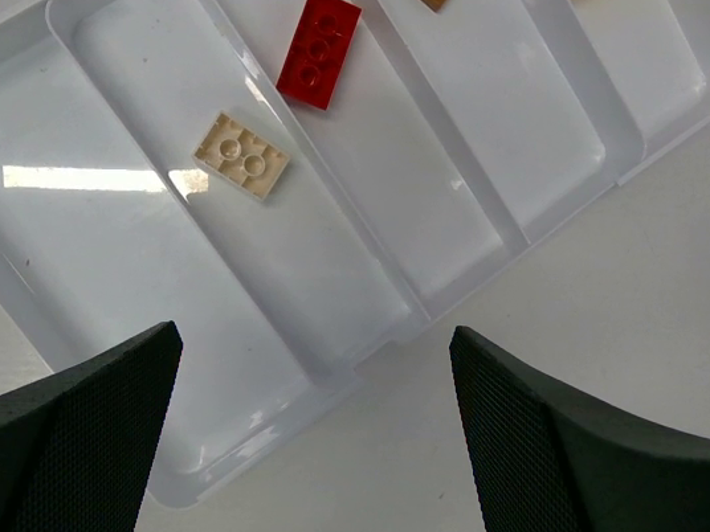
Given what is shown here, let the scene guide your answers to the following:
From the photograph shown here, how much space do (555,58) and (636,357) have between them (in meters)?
0.226

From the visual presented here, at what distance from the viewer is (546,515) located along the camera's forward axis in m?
0.085

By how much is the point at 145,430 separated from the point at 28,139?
24.4cm

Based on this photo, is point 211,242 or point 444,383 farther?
point 444,383

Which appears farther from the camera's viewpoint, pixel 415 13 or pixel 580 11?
pixel 580 11

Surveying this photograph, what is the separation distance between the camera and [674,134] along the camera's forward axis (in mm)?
352

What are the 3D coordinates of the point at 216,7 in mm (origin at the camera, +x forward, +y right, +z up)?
(285, -77, 144)

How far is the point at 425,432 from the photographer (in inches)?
14.16

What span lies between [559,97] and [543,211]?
79 mm

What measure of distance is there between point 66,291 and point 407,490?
258mm

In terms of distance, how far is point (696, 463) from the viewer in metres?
0.051

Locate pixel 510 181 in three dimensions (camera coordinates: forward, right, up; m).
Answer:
(0.357, 0.105, 0.057)

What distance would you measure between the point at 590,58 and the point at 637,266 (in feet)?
0.506

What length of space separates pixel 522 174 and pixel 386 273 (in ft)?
0.384

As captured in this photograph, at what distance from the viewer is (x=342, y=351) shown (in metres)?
0.339

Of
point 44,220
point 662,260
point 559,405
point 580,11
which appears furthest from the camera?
point 662,260

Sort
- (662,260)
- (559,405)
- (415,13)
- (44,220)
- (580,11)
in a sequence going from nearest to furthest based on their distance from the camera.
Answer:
(559,405) → (44,220) → (415,13) → (580,11) → (662,260)

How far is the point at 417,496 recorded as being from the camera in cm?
36.1

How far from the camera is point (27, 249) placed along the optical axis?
0.962 feet

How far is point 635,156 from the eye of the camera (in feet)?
1.132

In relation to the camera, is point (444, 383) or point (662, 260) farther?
point (662, 260)

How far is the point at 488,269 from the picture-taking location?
341 mm

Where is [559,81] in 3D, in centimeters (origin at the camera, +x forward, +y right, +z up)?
(36.0, 14.0, 12.6)
